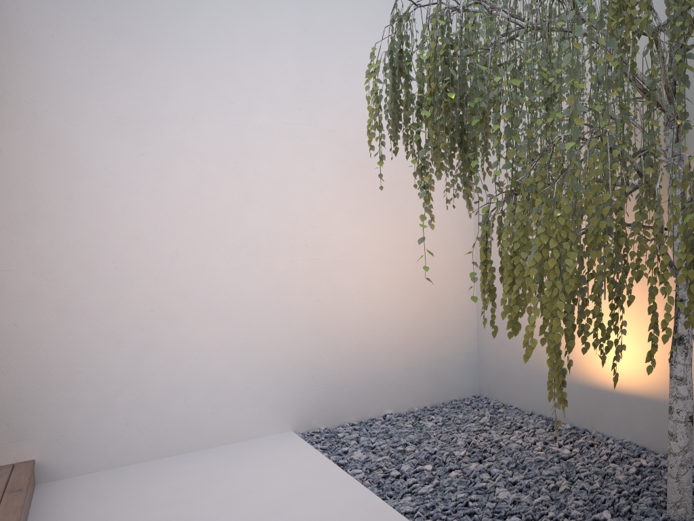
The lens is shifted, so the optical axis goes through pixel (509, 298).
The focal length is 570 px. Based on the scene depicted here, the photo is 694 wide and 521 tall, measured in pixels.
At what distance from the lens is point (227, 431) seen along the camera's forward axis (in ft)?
11.6

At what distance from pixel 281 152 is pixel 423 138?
1.04m

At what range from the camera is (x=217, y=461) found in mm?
3235

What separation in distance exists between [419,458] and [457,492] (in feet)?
1.95

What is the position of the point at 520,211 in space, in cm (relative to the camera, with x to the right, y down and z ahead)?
(3, -23, 154)

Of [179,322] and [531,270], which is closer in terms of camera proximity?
[531,270]

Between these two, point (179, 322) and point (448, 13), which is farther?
point (179, 322)

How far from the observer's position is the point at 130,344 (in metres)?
3.21

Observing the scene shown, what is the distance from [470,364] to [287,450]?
1607 millimetres

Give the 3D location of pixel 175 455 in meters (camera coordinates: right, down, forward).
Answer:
(-1.94, 0.92, 3.37)

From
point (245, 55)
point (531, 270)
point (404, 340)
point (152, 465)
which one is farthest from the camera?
point (404, 340)

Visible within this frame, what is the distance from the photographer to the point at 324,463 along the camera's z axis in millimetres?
3130

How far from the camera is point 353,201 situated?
12.9 feet

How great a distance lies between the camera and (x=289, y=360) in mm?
3735

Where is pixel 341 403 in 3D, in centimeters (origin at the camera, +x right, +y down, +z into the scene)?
(-114, 72, 396)

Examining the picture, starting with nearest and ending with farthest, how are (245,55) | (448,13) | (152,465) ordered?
(448,13)
(152,465)
(245,55)

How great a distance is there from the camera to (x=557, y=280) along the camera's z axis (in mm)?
1302

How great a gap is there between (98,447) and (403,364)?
6.11 ft

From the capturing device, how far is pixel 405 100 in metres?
2.23

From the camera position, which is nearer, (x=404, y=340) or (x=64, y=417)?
(x=64, y=417)

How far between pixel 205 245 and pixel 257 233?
305mm

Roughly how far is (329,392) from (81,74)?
2.29m

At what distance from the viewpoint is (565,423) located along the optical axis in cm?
380
